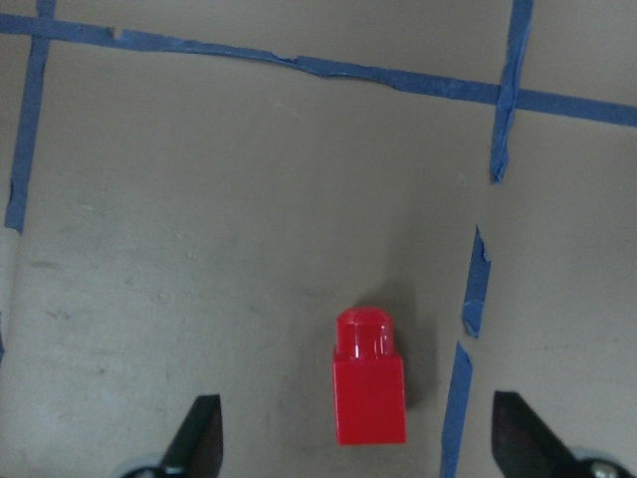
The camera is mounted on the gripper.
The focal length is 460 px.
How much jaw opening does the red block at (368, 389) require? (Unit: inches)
1.2 in
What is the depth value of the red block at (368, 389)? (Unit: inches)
8.0 in
